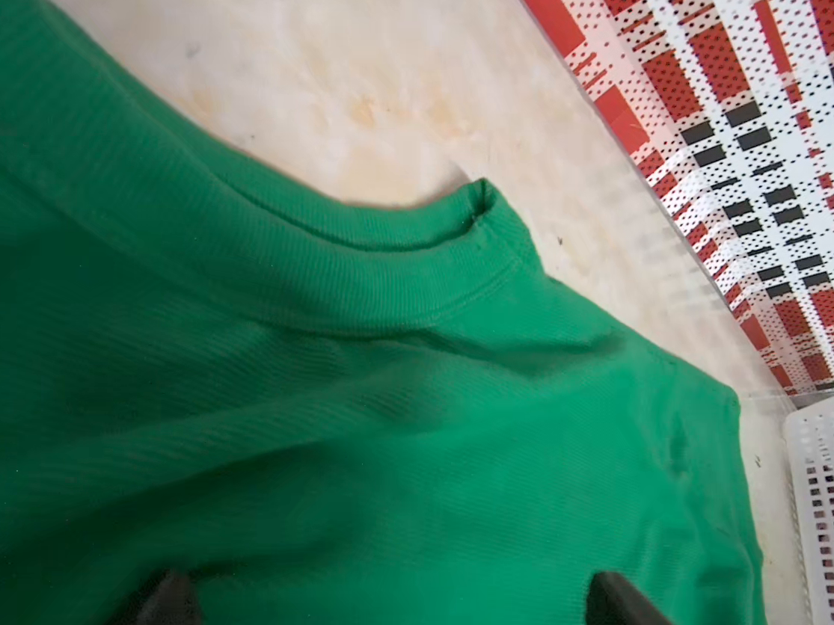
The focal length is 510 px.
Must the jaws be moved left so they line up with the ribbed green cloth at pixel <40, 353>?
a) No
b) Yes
b)
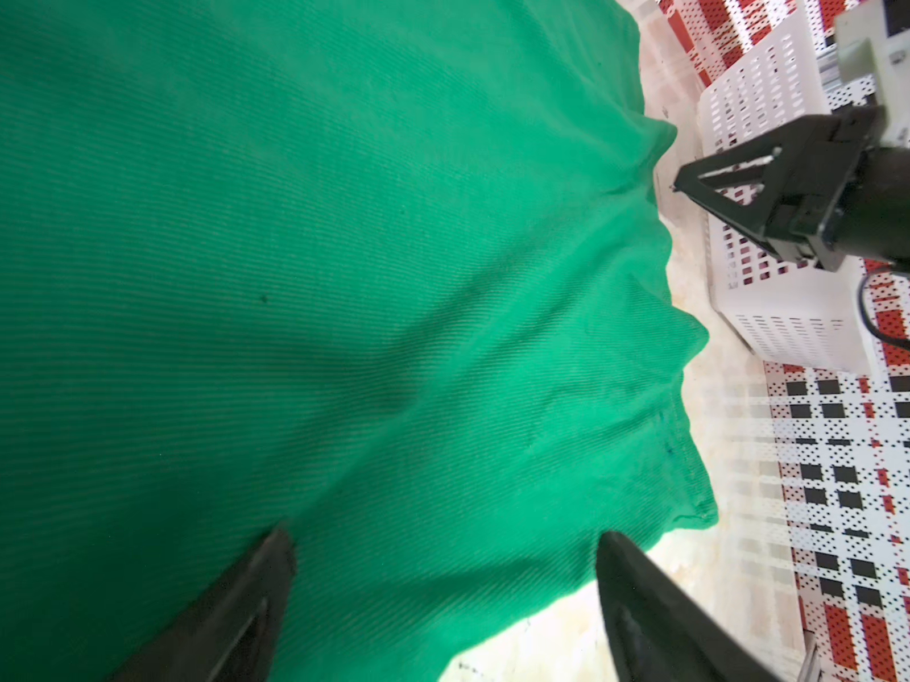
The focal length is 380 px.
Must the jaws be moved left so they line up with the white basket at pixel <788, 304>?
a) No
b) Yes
a)
